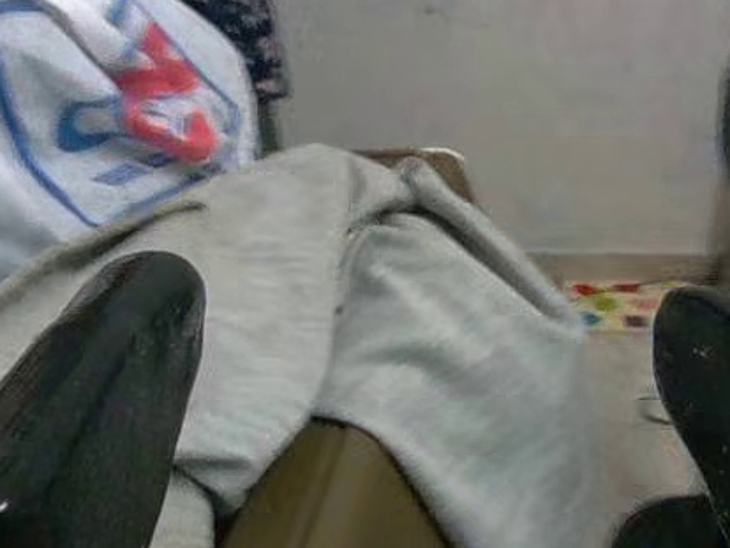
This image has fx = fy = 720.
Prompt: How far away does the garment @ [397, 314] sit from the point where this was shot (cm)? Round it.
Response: Around 28cm

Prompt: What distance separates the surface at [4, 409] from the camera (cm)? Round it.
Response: Around 6cm

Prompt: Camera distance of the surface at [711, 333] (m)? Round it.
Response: Around 0.09m

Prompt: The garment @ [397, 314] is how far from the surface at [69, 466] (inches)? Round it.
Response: Around 9in

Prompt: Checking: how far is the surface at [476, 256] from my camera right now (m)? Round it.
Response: Around 0.32m

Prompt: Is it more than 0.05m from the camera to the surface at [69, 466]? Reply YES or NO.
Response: YES

